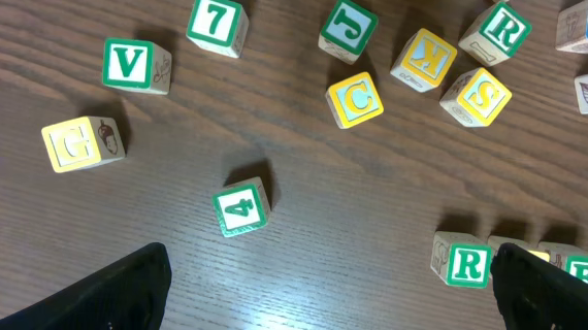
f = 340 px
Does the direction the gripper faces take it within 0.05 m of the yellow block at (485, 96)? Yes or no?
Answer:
No.
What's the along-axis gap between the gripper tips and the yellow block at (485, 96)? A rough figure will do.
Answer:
Roughly 15 cm ahead of the tips.
